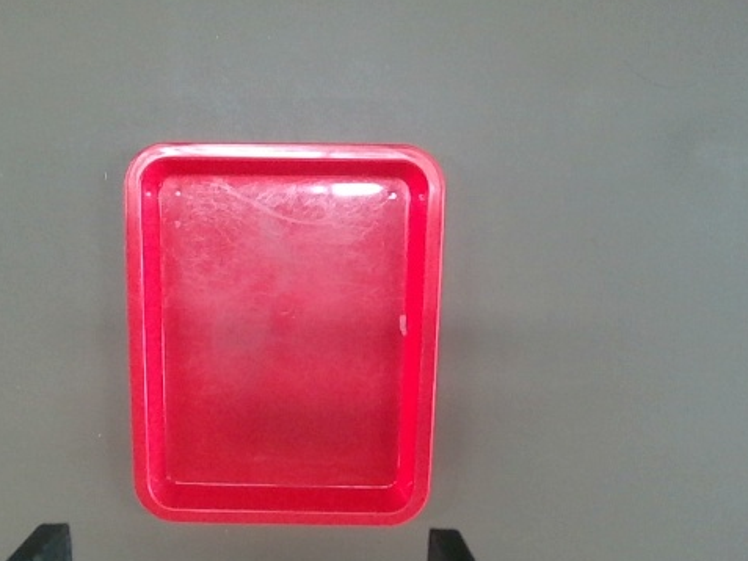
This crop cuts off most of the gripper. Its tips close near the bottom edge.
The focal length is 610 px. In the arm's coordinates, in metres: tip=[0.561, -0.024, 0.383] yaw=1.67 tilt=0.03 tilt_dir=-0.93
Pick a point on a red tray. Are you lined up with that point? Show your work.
Red tray: pixel (286, 262)
Spot straight below the gripper: (291, 330)
Error right in the picture ≈ -0.003 m
Error up in the picture ≈ 0.061 m
Picture right, in the arm's axes = (cos(yaw), sin(yaw)) = (cos(1.67), sin(1.67)) = (-0.099, 0.995)
Picture up, in the arm's axes = (-sin(yaw), cos(yaw)) = (-0.995, -0.099)
Move = error right × picture right + error up × picture up = -0.003 × (-0.099, 0.995) + 0.061 × (-0.995, -0.099) = (-0.060, -0.009) m
Target = tip + move = (0.561, -0.024) + (-0.060, -0.009) = (0.501, -0.033) m
Length of the move = √((-0.060)² + (-0.009)²) = 0.061 m
Lined up (within 0.02 m)? 0.061 ≥ 0.02, so no
